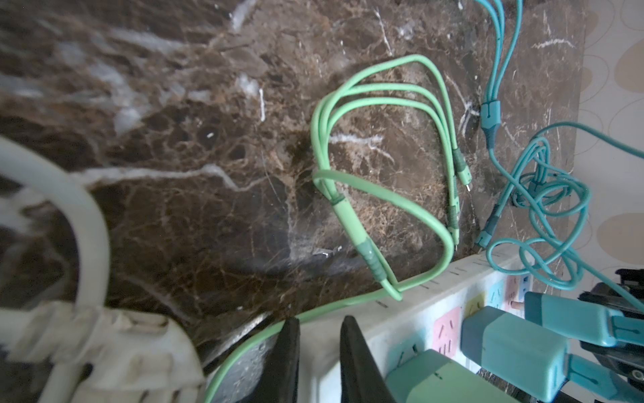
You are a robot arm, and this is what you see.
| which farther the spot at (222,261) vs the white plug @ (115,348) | The spot at (222,261) |
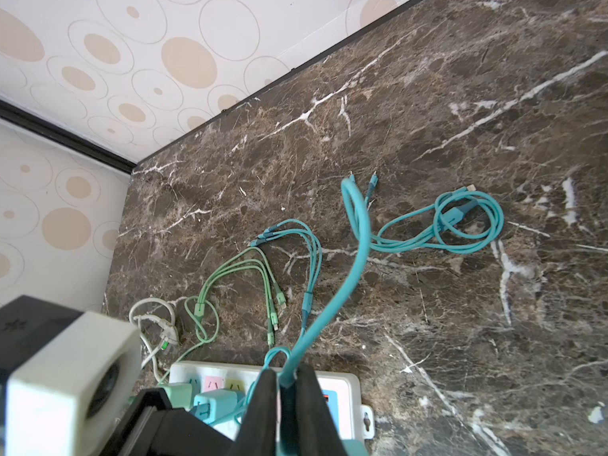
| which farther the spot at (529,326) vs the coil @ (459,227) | The coil @ (459,227) |
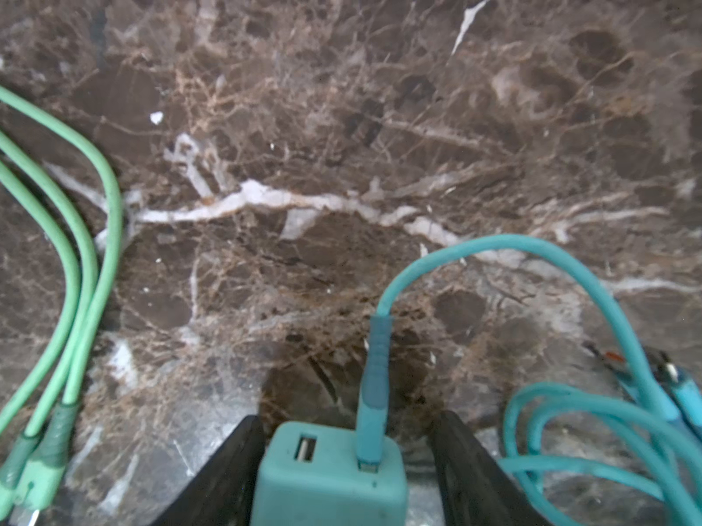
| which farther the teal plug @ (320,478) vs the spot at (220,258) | The spot at (220,258) |
